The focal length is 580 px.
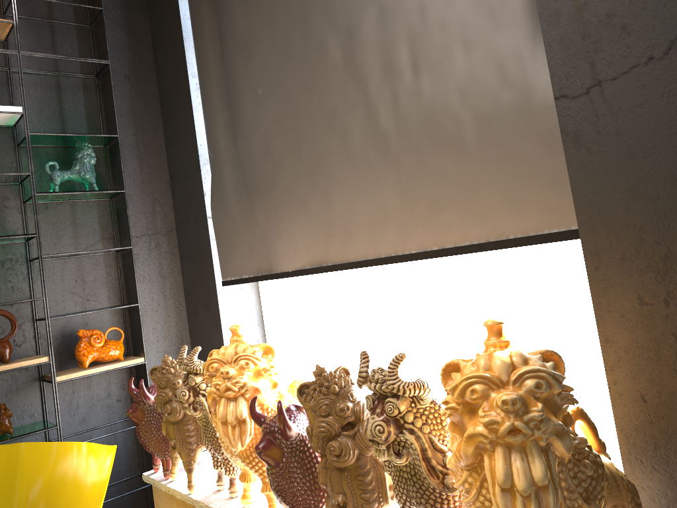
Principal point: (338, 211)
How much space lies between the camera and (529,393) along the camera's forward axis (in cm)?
109

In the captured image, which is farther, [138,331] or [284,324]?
[284,324]

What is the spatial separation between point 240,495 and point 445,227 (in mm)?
1260

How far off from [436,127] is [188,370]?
1.28 meters

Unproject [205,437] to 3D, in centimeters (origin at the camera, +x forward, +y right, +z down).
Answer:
(224, -51, 86)

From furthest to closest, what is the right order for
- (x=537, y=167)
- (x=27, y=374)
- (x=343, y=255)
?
1. (x=27, y=374)
2. (x=343, y=255)
3. (x=537, y=167)

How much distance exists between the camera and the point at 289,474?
1.70m

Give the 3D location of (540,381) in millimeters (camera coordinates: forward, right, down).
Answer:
(1088, 376, 317)

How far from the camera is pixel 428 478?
4.42ft

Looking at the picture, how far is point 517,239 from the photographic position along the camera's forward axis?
183 centimetres

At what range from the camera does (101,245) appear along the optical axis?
11.8 ft

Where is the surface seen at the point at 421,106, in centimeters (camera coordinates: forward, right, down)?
(209, 30, -38)

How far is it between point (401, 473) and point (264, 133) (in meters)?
1.82

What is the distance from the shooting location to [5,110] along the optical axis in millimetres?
3135

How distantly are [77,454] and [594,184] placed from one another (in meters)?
1.90

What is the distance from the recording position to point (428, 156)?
2.08m

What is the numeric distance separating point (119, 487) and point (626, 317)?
10.4 ft

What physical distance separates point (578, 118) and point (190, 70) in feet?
8.50

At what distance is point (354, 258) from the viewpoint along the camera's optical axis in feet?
7.98

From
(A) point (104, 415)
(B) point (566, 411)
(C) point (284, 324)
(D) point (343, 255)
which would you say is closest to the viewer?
(B) point (566, 411)

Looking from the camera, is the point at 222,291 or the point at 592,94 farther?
the point at 222,291

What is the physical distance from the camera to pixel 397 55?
217 centimetres

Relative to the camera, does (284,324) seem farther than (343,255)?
Yes
